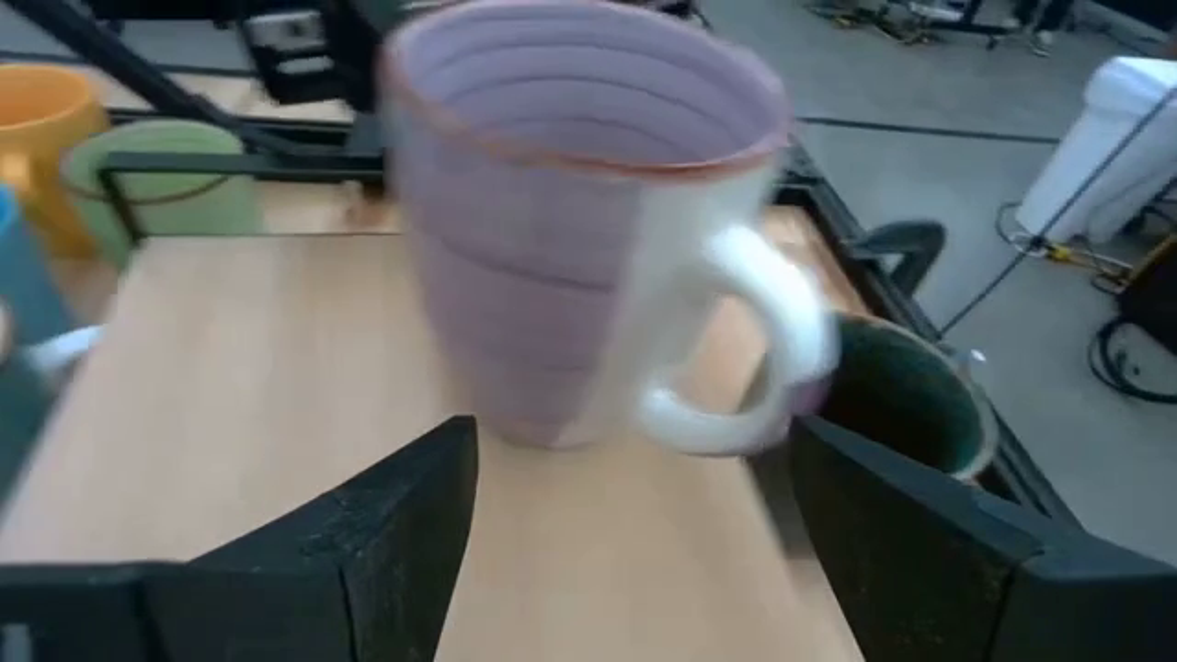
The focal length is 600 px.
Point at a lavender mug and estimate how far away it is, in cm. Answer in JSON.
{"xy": [585, 127], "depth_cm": 17.0}
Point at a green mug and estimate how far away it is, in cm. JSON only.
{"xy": [186, 203], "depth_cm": 31.0}
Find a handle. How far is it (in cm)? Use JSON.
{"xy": [749, 273], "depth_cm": 11.4}
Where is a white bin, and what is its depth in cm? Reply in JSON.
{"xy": [1130, 83], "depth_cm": 190.5}
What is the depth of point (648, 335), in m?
0.132
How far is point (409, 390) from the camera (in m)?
0.189
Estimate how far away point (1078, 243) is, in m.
2.298
